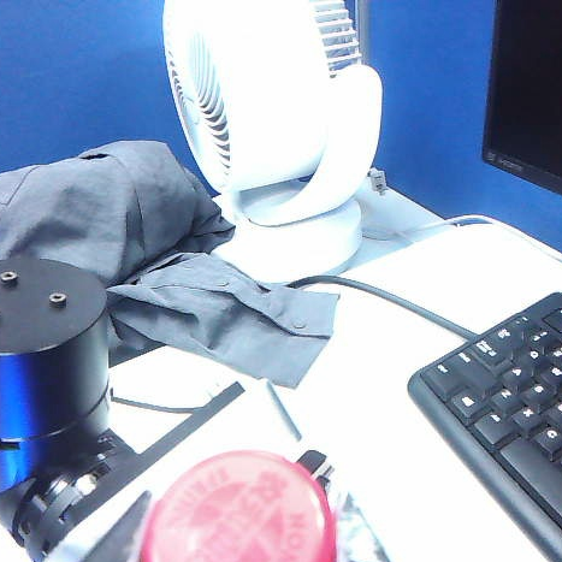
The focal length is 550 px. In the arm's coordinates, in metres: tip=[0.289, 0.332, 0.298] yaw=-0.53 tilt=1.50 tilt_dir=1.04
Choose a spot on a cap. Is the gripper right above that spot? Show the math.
Cap: at (237, 515)
Where the gripper would land: (245, 500)
Error right in the picture ≈ 0.001 m
Error up in the picture ≈ -0.009 m
Picture right, in the arm's axes = (cos(yaw), sin(yaw)) = (cos(-0.53), sin(-0.53)) = (0.863, -0.506)
Picture up, in the arm's axes = (-sin(yaw), cos(yaw)) = (0.506, 0.863)
Move = error right × picture right + error up × picture up = 0.001 × (0.863, -0.506) + (-0.009) × (0.506, 0.863) = (-0.004, -0.008) m
Target = tip + move = (0.289, 0.332) + (-0.004, -0.008) = (0.285, 0.324) m
Length of the move = √((-0.004)² + (-0.008)²) = 0.009 m
Lined up (within 0.02 m)? 0.009 < 0.02, so yes
